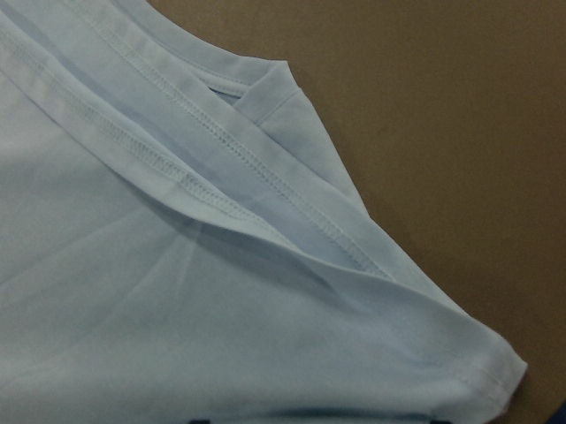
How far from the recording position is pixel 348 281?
0.175 metres

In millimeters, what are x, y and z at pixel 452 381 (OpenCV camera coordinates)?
(65, 66, 157)

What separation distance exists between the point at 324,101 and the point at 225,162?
0.058 meters

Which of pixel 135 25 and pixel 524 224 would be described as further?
pixel 135 25

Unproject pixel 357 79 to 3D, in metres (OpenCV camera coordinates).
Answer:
(0.037, -0.066, 0.205)

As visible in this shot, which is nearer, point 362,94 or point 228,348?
point 228,348

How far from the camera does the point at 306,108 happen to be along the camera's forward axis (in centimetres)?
20.4

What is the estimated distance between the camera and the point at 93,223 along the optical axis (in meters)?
0.204

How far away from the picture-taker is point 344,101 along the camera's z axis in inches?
7.99

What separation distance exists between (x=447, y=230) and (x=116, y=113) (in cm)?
17.8

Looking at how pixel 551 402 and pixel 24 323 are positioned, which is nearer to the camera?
pixel 551 402

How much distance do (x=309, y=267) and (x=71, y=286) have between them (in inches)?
4.53

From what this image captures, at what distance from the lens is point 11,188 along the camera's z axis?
21.8 cm

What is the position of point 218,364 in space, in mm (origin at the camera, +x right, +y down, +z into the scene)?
(-28, 65, 174)

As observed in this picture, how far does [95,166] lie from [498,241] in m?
0.196

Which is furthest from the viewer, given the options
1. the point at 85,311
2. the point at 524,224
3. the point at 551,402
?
the point at 85,311

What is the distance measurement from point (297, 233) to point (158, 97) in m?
0.109

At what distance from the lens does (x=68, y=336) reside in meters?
0.189

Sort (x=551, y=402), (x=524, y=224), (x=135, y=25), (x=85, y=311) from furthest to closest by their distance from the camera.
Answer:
(x=135, y=25) > (x=85, y=311) > (x=524, y=224) > (x=551, y=402)

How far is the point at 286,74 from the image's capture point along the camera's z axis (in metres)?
0.212

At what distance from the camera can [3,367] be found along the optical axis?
19.0 centimetres

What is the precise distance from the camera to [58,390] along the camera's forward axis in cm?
18.2

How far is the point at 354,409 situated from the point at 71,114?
20.6 centimetres
